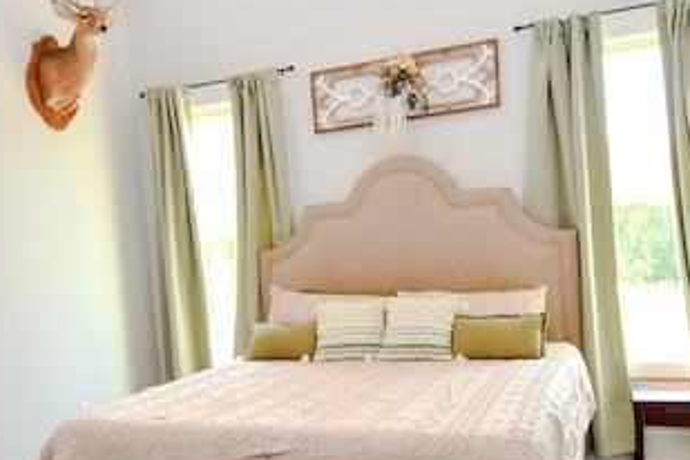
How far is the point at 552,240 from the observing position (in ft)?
13.2

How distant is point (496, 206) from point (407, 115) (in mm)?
725

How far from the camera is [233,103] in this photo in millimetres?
4731

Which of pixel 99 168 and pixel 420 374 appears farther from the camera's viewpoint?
pixel 99 168

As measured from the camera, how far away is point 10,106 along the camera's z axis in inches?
160

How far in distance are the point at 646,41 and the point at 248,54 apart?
2245 mm

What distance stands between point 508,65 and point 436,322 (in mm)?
1460

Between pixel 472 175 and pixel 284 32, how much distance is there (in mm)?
1437

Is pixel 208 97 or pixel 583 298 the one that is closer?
pixel 583 298

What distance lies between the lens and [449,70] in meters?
4.35

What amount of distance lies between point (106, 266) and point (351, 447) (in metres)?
2.79

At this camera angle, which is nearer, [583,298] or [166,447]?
[166,447]

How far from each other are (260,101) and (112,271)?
137 cm

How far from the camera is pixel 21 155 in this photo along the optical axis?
4.09 metres

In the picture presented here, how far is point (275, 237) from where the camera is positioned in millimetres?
4688

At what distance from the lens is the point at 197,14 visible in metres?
4.95

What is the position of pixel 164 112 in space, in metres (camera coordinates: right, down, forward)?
(-1.13, -0.72, 4.90)

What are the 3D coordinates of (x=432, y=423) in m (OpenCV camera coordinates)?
(0.28, 0.62, 2.40)

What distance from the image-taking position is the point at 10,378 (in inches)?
151

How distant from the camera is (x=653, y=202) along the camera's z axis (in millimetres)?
4052

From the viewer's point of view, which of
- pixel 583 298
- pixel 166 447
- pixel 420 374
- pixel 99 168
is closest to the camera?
pixel 166 447

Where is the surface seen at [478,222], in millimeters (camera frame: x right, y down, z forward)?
(716, -32, 4185)

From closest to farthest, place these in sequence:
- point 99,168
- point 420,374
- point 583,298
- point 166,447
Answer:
1. point 166,447
2. point 420,374
3. point 583,298
4. point 99,168
